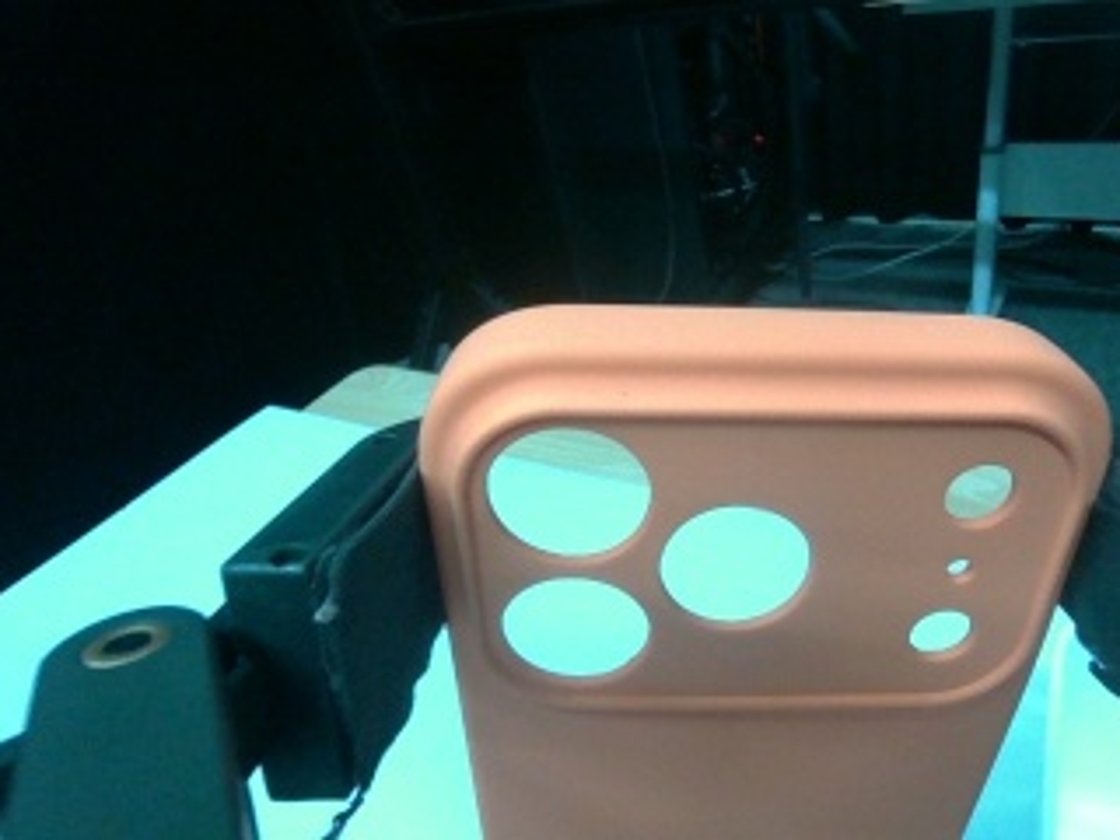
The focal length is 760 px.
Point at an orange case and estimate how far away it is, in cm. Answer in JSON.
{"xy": [782, 726], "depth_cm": 9.3}
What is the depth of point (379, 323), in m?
1.519
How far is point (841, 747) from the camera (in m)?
0.095
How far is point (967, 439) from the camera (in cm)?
7.6
